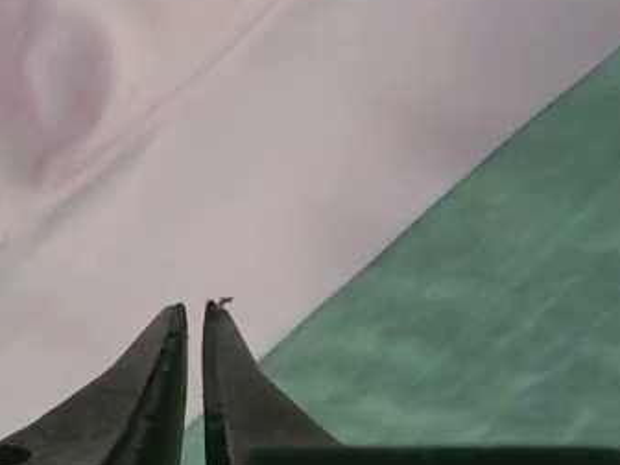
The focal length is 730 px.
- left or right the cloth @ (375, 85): Right.
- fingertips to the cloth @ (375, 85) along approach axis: 105 millimetres.
